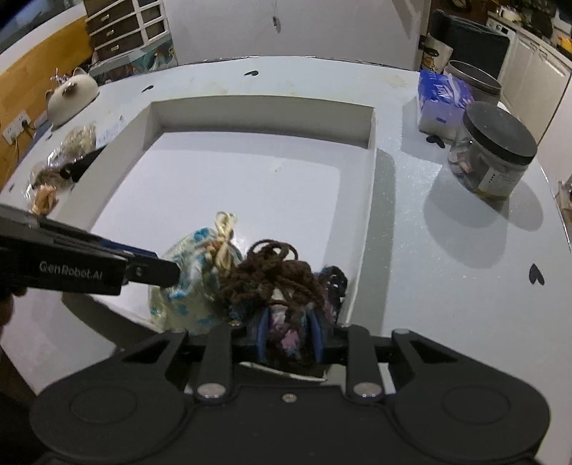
- the flowered pouch at (193, 283) observed depth: 162 mm.
- farther from viewpoint the point at (328, 455) vs the black-lidded jar at (493, 150): The black-lidded jar at (493, 150).
- the round tin at (476, 81) distance to camera: 283 mm.
- the brown pouch at (275, 275) camera depth: 147 mm.
- camera depth of the tray at (368, 200): 201 mm.
